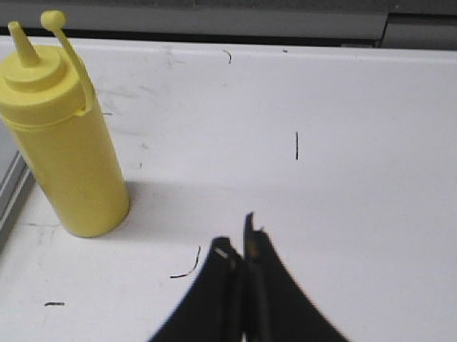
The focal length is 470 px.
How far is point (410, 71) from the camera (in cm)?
54.4
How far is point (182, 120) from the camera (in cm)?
50.1
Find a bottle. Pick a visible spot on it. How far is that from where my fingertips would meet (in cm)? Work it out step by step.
Where the fingertips would meet: pixel (244, 272), depth ~ 11.7 cm
Bottle: pixel (41, 88), depth ~ 29.2 cm
Forward = object depth - fingertip depth = 29.2 - 11.7 = 17.5 cm
Right of the fingertips ~ -12.1 cm
Down from the fingertips ~ -6.6 cm
Distance = sqrt(forward**2 + right**2 + down**2) = sqrt(17.5**2 + (-12.1)**2 + (-6.6)**2) = 22.3 cm
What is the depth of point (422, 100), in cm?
51.4
